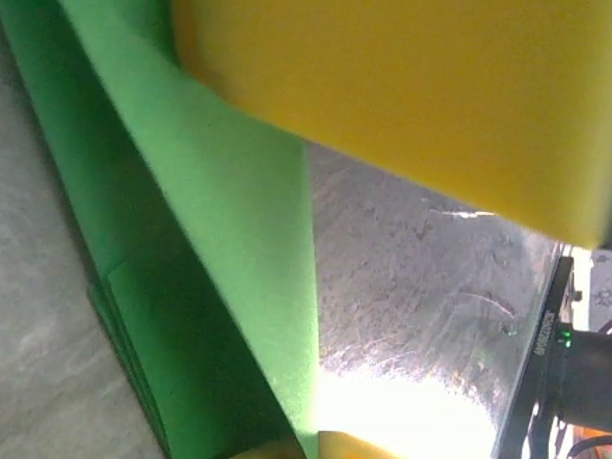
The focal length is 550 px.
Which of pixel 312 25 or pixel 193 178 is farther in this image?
pixel 193 178

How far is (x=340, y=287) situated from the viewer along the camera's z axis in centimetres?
11.8

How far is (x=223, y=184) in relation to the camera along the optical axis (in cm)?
6.9

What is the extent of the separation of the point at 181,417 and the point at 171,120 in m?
0.040

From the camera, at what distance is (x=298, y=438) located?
8.0 cm

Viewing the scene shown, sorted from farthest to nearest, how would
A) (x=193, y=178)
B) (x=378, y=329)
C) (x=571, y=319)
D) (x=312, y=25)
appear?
(x=571, y=319), (x=378, y=329), (x=193, y=178), (x=312, y=25)

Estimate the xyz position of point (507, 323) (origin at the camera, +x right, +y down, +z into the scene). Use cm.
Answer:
(10.0, 4.7, 27.1)

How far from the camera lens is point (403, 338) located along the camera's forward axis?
6.01 inches

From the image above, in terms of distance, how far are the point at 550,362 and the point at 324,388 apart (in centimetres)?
27.3

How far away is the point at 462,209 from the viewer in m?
0.191

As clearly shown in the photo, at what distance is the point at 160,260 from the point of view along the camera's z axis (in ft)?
0.222

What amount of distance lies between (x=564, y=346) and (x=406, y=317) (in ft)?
0.792

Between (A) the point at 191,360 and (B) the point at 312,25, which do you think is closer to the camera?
(B) the point at 312,25

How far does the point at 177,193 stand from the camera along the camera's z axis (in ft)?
0.208

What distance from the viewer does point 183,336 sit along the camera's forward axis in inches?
2.84

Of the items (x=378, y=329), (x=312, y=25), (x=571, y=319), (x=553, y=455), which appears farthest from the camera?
(x=571, y=319)

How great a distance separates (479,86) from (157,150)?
0.035 metres

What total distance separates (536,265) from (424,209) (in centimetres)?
20.7

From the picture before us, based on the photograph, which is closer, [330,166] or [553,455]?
[330,166]

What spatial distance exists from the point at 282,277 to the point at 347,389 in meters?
0.056

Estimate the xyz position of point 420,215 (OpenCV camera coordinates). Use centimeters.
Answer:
(3.3, -0.4, 15.8)

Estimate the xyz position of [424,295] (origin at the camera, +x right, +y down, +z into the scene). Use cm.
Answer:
(3.5, 2.0, 16.4)

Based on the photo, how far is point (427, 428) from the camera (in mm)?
175
